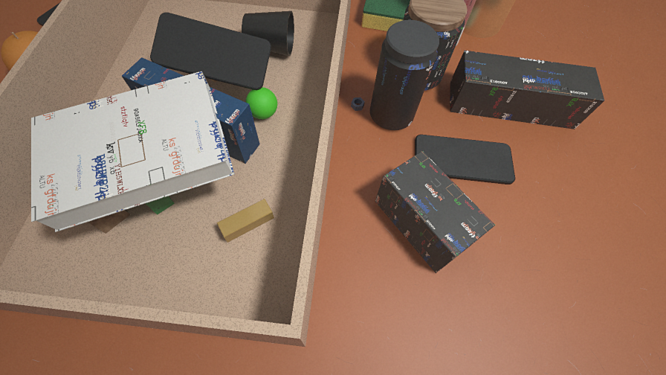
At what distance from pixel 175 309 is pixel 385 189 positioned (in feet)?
0.97

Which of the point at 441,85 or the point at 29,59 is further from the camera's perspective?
the point at 441,85

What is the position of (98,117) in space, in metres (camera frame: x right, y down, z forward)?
(-0.268, -0.079, 0.399)

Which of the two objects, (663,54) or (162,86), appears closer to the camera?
(162,86)

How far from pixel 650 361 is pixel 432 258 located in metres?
0.28

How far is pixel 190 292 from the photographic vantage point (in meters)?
0.43

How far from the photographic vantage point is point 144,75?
0.47 metres

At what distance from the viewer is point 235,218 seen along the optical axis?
0.45m

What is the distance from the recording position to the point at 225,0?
2.226 ft

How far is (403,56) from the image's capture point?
0.43 meters

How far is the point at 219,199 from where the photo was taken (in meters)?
0.49

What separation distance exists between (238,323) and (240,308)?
12.3 centimetres

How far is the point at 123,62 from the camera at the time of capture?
60.0cm

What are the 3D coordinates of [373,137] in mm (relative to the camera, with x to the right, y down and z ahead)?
(64, -79, 547)

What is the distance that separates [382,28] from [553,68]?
297mm

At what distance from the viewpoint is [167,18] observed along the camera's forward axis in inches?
19.35

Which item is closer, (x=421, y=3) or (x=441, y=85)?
(x=421, y=3)
